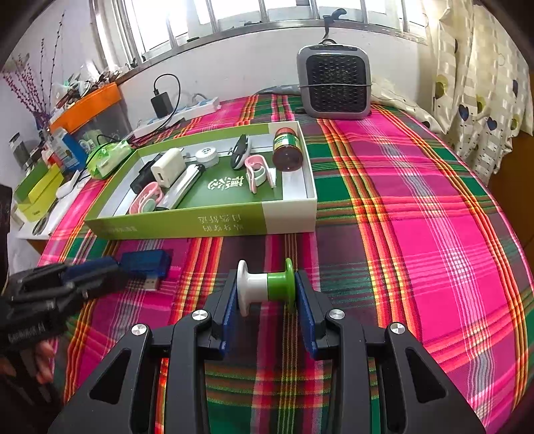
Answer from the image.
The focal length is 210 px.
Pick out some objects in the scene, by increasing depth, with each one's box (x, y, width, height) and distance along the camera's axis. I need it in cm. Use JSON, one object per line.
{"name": "green and white box", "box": [85, 121, 232, 118], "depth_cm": 19.6}
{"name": "white power adapter", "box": [151, 148, 35, 40], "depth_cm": 21.2}
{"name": "white round container", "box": [195, 147, 24, 21], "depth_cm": 23.0}
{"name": "grey portable heater", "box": [297, 43, 74, 76], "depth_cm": 24.6}
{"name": "white power strip", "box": [132, 97, 89, 41], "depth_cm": 43.0}

